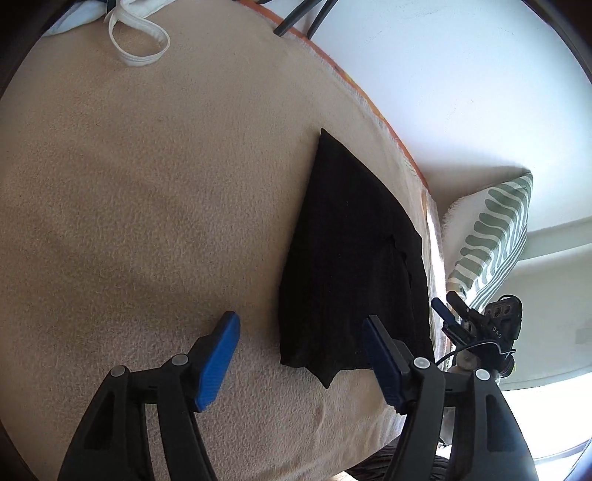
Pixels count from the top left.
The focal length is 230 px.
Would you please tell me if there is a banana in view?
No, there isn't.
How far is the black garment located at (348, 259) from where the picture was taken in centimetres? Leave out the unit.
18.2
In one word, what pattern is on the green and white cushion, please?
Striped
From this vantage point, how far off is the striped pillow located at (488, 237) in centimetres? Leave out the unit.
50.1
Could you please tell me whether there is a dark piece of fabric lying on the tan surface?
Yes, there is.
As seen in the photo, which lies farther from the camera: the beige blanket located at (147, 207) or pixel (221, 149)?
pixel (221, 149)
